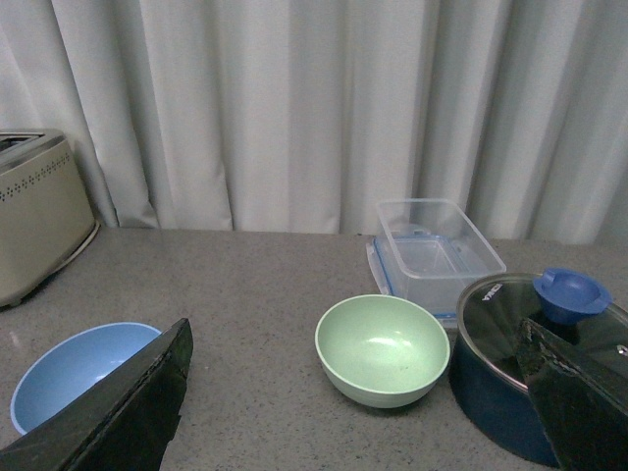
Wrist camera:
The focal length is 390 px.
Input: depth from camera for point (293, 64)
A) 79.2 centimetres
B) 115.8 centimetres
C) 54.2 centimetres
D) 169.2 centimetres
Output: C
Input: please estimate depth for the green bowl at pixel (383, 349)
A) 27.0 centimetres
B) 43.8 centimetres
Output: B
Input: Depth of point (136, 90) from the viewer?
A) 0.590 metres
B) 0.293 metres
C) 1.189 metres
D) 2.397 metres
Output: A
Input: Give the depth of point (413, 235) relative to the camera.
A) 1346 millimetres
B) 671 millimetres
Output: B
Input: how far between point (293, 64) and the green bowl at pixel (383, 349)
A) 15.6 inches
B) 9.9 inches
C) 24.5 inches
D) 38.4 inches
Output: A
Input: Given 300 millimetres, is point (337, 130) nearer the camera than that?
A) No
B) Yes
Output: A
